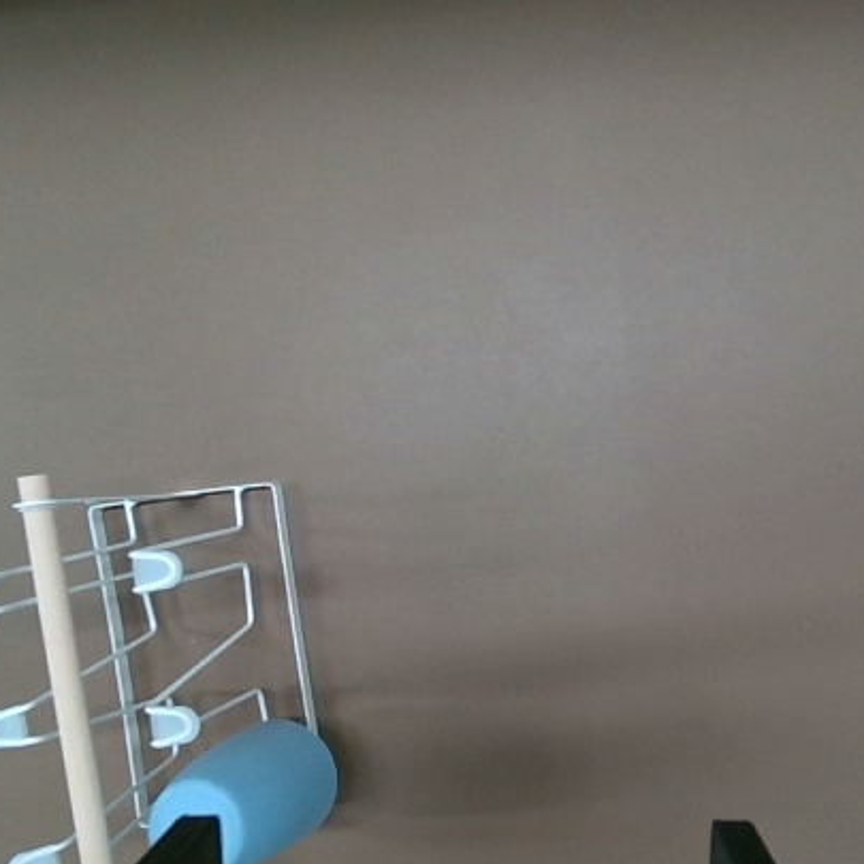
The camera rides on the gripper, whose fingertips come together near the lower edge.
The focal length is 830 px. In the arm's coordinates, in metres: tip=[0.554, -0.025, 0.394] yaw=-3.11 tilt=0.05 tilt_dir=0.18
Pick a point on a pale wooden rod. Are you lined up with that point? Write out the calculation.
Pale wooden rod: pixel (67, 707)
Where the gripper would land: (537, 558)
Offset right in the picture ≈ -0.225 m
Offset up in the picture ≈ -0.047 m
Picture right, in the arm's axes = (cos(yaw), sin(yaw)) = (cos(-3.11), sin(-3.11)) = (-1.000, -0.032)
Picture up, in the arm's axes = (-sin(yaw), cos(yaw)) = (0.032, -1.000)
Move = offset right * picture right + offset up * picture up = -0.225 * (-1.000, -0.032) + (-0.047) * (0.032, -1.000) = (0.223, 0.054) m
Target = tip + move = (0.554, -0.025) + (0.223, 0.054) = (0.777, 0.029) m
Distance to move = sqrt(0.223^2 + 0.054^2) = 0.229 m
Lined up (within 0.02 m)? 0.229 >= 0.02, so no
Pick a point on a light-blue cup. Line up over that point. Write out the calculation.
Light-blue cup: pixel (246, 798)
Where the gripper would land: (537, 558)
Offset right in the picture ≈ -0.149 m
Offset up in the picture ≈ -0.105 m
Picture right, in the arm's axes = (cos(yaw), sin(yaw)) = (cos(-3.11), sin(-3.11)) = (-1.000, -0.032)
Picture up, in the arm's axes = (-sin(yaw), cos(yaw)) = (0.032, -1.000)
Move = offset right * picture right + offset up * picture up = -0.149 * (-1.000, -0.032) + (-0.105) * (0.032, -1.000) = (0.146, 0.110) m
Target = tip + move = (0.554, -0.025) + (0.146, 0.110) = (0.700, 0.085) m
Distance to move = sqrt(0.146^2 + 0.110^2) = 0.183 m
Already lined up (within 0.02 m)? 0.183 >= 0.02, so no
